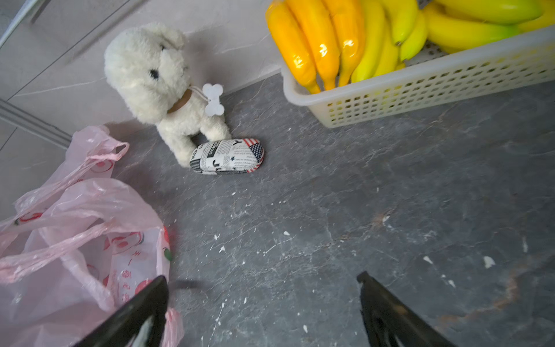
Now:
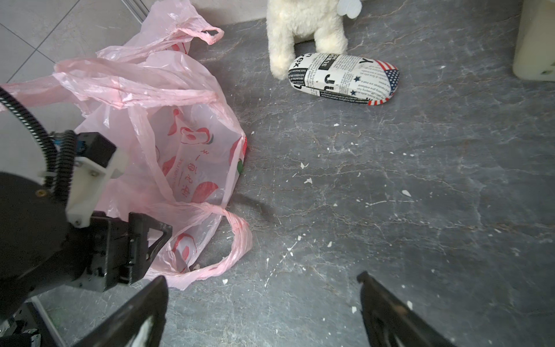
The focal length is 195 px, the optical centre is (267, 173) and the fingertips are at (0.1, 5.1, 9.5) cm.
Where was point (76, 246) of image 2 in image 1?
out of view
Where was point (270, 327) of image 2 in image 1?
out of view
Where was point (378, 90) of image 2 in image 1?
[248, 163]
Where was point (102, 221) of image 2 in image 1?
out of view
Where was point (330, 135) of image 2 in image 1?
[231, 203]
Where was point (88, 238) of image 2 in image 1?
out of view
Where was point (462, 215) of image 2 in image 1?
[321, 237]
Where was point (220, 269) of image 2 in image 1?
out of view
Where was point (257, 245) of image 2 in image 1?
[192, 327]
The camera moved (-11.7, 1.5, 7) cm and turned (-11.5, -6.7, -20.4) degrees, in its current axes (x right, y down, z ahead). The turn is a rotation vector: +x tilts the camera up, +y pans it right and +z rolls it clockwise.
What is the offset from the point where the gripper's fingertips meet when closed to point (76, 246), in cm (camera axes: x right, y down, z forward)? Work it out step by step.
Match in image 1: out of view, so can't triangulate
Depth ≈ 17.3 cm
Right of the camera ≈ -17.0 cm
Down from the camera ≈ 6.1 cm
Offset = (right, down, depth) - fingertips = (-17.0, 6.1, 17.3) - (0.1, 5.1, 9.5) = (-17.1, 1.0, 7.8) cm
Would the fingertips close on that exact spot? no
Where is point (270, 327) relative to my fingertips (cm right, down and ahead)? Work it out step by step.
Match in image 1: out of view, so can't triangulate
Depth ≈ 21.9 cm
Right of the camera ≈ 0.4 cm
Down from the camera ≈ 16.2 cm
Offset = (right, down, depth) - fingertips = (0.4, 16.2, 21.9) - (0.1, 5.1, 9.5) = (0.3, 11.1, 12.4) cm
Would the fingertips close on that exact spot? no
